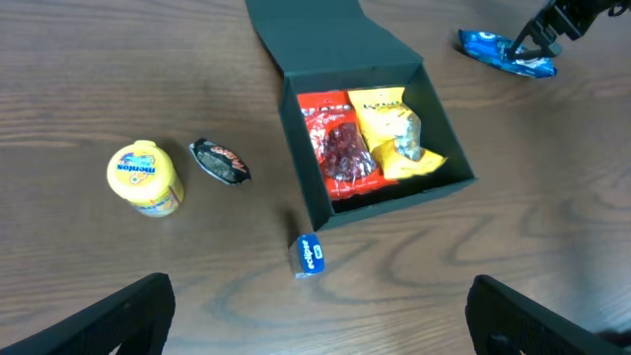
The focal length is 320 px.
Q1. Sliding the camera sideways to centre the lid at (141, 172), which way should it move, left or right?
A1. left

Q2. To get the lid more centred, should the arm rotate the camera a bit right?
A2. no

